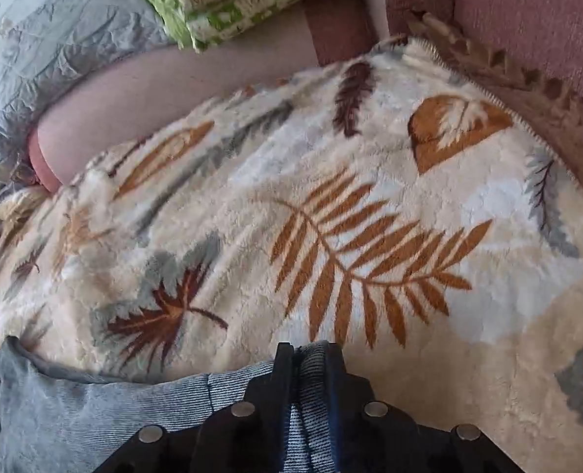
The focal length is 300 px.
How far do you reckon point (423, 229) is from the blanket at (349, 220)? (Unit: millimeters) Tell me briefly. Roughly 54 mm in a straight line.
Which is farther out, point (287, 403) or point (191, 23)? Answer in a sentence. Point (191, 23) is the more distant one.
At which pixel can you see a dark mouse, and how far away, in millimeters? I can't answer that: there isn't a dark mouse in the photo.
